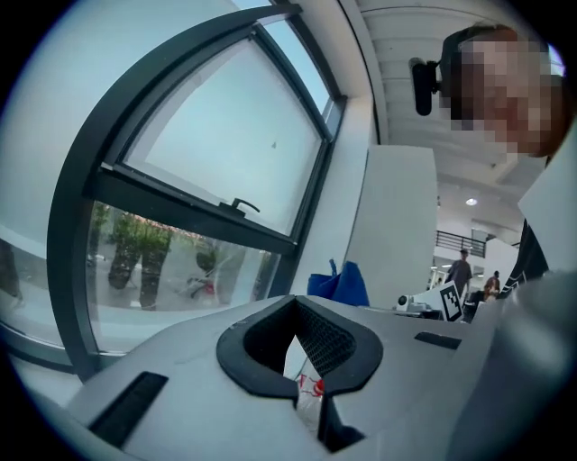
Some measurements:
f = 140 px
Query: Figure out whether the spot at pixel (368, 232) or the spot at pixel (265, 115) is nearer the camera. Format: JSON
Result: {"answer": "spot at pixel (265, 115)"}
Query: Find the distance between the spot at pixel (296, 175) and the camera. Measure in cm. Format: JSON
Result: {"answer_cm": 76.0}
Query: The spot at pixel (285, 199) or the spot at pixel (313, 304): which one is farther away from the camera? Format: JSON
Result: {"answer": "spot at pixel (285, 199)"}
Query: Need depth of the spot at pixel (395, 235) from the camera. Measure in cm. Format: JSON
Result: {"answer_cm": 58.9}
Query: Estimate the camera's range to the spot at pixel (272, 125). Measure in cm. Format: JSON
Result: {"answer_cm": 56.0}
Query: Let me check the distance from the spot at pixel (265, 115) to the spot at pixel (272, 125). Measure in cm. Format: JSON
Result: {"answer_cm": 5.9}
